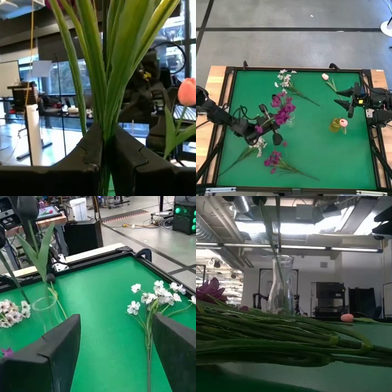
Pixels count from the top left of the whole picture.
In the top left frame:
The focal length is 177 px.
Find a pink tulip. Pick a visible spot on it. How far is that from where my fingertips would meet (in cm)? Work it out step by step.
Where the fingertips would meet: at (106, 130), depth ~ 11.0 cm
Pink tulip: at (188, 90), depth ~ 30.2 cm
Forward = object depth - fingertip depth = 30.2 - 11.0 = 19.2 cm
Right of the fingertips ~ 15.8 cm
Down from the fingertips ~ -3.4 cm
Distance = sqrt(forward**2 + right**2 + down**2) = sqrt(19.2**2 + 15.8**2 + (-3.4)**2) = 25.1 cm
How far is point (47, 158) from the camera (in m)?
2.778
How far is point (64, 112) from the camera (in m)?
2.321
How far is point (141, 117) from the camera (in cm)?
35.6
